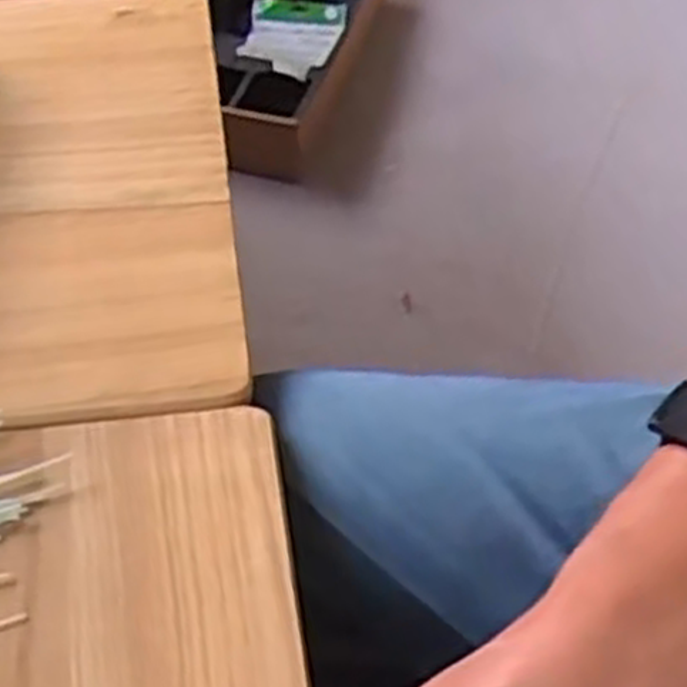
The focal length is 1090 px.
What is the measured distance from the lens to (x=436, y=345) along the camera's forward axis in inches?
46.44

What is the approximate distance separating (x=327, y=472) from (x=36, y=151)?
0.228 m

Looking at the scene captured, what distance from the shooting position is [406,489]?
0.451m

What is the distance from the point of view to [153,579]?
1.344 ft

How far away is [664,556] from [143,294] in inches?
10.38

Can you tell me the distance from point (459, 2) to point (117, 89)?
0.932 m

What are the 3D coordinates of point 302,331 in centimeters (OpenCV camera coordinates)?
(-4.3, -1.2, 113.2)

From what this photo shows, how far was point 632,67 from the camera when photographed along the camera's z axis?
1.401 m

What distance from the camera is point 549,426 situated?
0.453m

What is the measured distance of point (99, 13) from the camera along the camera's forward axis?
616 millimetres

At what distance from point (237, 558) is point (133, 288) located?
5.59 inches

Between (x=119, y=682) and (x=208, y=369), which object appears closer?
(x=119, y=682)

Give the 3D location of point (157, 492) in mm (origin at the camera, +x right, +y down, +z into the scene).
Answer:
(-76, 61, 434)

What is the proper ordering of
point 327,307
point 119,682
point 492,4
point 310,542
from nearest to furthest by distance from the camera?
point 119,682 → point 310,542 → point 327,307 → point 492,4

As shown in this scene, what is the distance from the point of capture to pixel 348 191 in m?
1.247

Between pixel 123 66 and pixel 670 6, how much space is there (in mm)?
1065

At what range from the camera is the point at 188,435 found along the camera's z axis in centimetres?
45.1

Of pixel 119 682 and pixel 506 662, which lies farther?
pixel 119 682

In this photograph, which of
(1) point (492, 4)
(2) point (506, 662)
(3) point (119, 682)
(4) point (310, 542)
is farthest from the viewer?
(1) point (492, 4)

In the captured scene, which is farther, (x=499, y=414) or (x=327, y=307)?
(x=327, y=307)

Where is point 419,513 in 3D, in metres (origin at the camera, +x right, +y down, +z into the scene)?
(0.031, 0.071, 0.450)

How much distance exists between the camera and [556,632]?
0.312 meters

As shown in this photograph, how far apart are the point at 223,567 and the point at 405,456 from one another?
9.3 centimetres
